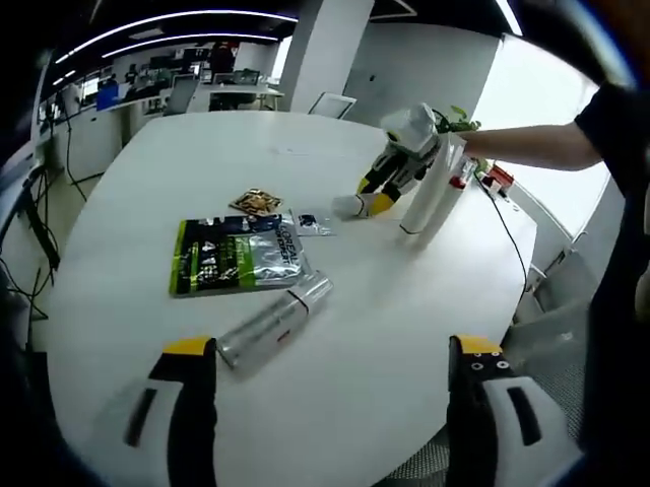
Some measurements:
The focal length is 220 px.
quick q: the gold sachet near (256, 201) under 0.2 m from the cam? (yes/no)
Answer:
no
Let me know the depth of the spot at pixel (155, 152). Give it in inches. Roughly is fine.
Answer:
15 in
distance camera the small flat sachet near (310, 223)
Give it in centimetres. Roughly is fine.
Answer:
31 cm
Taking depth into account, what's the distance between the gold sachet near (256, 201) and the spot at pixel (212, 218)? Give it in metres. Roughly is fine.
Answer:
0.08 m
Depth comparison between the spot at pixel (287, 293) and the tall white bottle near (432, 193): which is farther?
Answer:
the tall white bottle near (432, 193)
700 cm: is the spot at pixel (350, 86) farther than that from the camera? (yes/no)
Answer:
no
